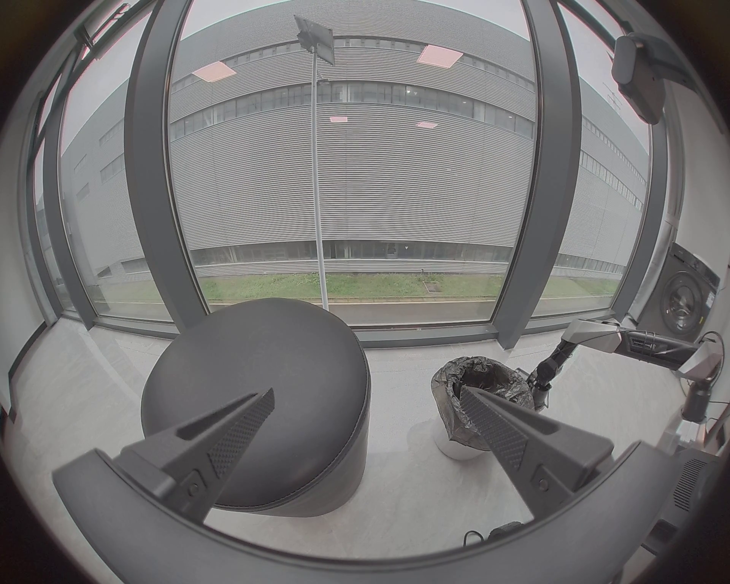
What's the range from the camera to pixel [422, 400] in meters? Use a full sentence.
Pixel [422, 400] appears at a camera distance of 0.625 m.
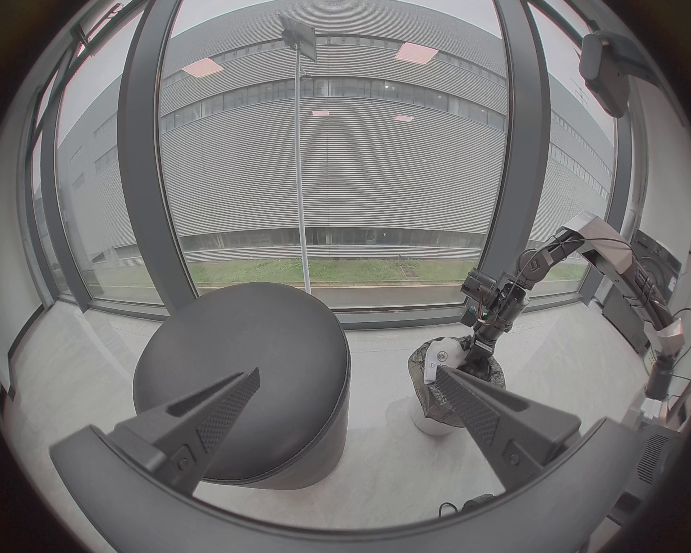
What's the range from the camera to pixel [414, 224] in meters? Use a full sentence.
Pixel [414, 224] appears at a camera distance of 0.699 m.
